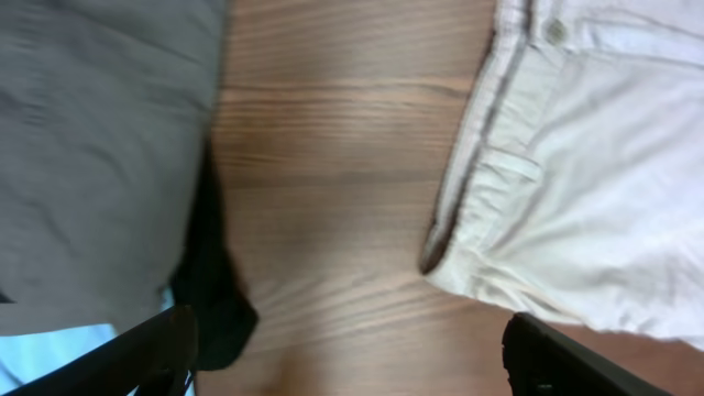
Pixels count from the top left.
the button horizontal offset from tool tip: 156 millimetres to the right
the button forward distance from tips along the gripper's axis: 230 millimetres
